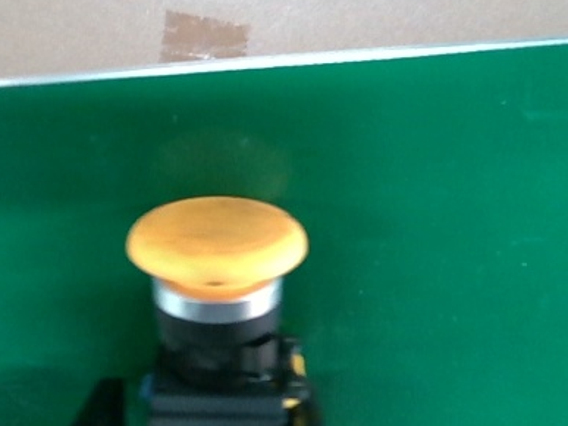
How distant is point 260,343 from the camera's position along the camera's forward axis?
0.128 metres

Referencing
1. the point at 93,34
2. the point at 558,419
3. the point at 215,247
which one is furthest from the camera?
the point at 93,34

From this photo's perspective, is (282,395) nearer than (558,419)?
Yes

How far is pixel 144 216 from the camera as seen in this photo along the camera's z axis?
0.137 metres

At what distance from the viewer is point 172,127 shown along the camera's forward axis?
13.2 centimetres

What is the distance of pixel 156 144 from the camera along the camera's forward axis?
13.3 centimetres

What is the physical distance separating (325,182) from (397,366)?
56 mm

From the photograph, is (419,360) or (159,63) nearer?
(419,360)

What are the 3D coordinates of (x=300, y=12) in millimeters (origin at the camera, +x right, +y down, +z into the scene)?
(5, -69, 196)

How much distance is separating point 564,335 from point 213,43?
0.142 m

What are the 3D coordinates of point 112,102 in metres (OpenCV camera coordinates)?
(-0.040, -0.026, 0.129)

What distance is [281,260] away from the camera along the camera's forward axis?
4.79 inches

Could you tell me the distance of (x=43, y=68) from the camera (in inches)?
7.55

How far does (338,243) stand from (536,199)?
2.03 inches

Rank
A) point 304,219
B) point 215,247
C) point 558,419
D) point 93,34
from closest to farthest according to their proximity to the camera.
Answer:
1. point 215,247
2. point 304,219
3. point 558,419
4. point 93,34

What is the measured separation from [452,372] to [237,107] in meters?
0.094

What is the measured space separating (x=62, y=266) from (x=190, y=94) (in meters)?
0.054

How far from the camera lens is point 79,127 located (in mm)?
130

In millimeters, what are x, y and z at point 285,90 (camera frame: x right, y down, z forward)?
(0, -29, 133)

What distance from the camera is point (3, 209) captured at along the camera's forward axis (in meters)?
0.133

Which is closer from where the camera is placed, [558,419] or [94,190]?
[94,190]

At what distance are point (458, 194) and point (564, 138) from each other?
29 mm

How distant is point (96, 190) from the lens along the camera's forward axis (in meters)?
0.135
